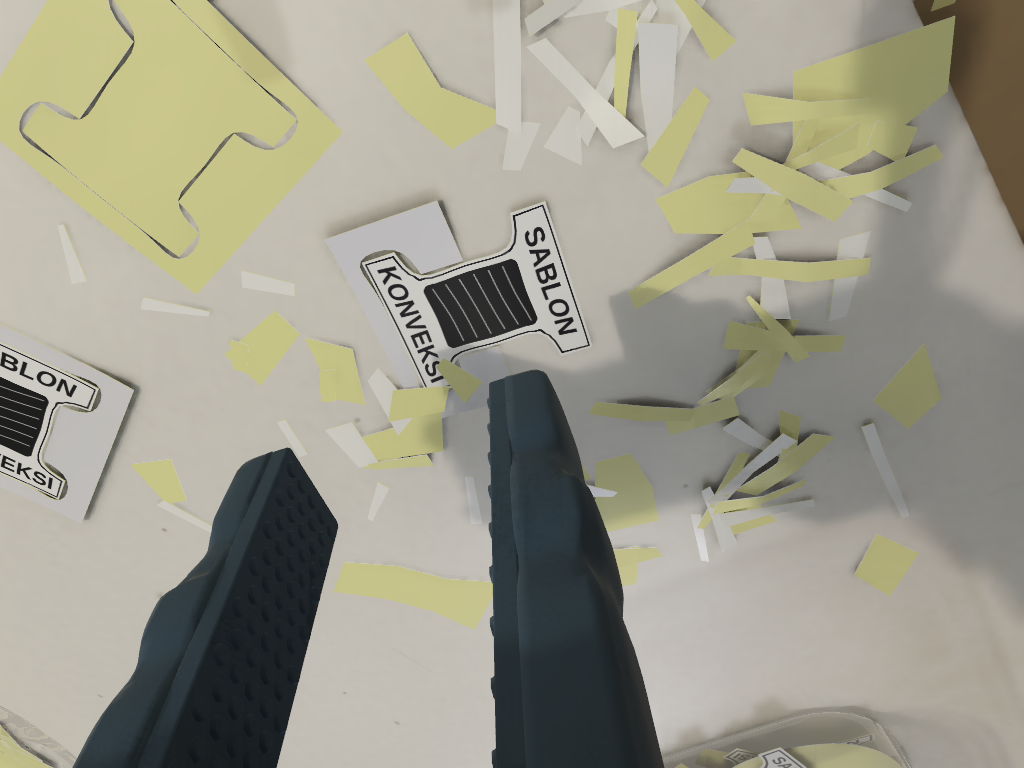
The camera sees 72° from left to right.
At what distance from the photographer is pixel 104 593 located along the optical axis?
253 millimetres

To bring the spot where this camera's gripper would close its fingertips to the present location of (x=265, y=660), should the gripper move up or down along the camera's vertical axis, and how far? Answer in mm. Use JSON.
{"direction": "down", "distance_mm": 34}

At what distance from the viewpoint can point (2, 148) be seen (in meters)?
0.170

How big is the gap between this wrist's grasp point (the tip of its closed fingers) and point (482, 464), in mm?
85

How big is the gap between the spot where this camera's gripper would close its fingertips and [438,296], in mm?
64

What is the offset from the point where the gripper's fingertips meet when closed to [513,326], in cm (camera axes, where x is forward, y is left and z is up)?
(5.7, -0.2, 2.4)

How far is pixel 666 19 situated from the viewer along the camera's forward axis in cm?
15.3

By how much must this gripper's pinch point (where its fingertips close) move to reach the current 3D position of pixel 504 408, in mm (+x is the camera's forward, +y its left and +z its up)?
(-16, 0, 4)

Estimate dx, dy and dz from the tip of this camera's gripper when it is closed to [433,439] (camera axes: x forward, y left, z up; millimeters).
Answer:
(76, 22, -8)

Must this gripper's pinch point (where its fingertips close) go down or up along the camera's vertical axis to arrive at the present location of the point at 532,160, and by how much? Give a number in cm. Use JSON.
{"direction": "up", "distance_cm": 6.3}

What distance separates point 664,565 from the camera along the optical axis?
24.1 centimetres

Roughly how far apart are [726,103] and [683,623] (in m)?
0.180

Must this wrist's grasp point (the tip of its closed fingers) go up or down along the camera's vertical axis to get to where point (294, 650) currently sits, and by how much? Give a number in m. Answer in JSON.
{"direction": "down", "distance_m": 0.035}

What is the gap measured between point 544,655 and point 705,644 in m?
0.212

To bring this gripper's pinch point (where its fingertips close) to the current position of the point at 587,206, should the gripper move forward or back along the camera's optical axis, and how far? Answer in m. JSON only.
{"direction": "forward", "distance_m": 0.039}

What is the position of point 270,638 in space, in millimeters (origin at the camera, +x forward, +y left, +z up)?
(109, 38, -40)

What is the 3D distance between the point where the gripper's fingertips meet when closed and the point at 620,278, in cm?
6.8

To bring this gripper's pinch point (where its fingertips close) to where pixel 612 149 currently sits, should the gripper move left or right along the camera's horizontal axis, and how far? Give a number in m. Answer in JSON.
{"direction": "right", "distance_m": 0.026}

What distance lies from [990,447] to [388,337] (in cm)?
18.4

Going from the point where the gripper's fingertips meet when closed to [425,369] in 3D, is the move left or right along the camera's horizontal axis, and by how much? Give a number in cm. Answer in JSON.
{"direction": "left", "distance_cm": 2.3}
